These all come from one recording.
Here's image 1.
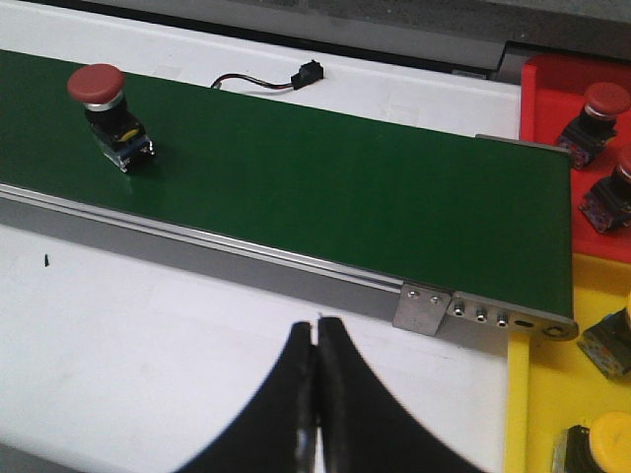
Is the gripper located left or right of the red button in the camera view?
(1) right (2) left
(1)
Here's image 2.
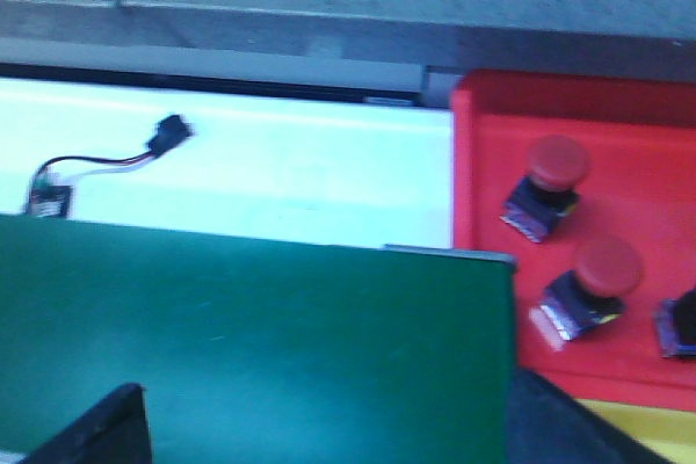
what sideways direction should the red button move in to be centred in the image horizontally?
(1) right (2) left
(2)
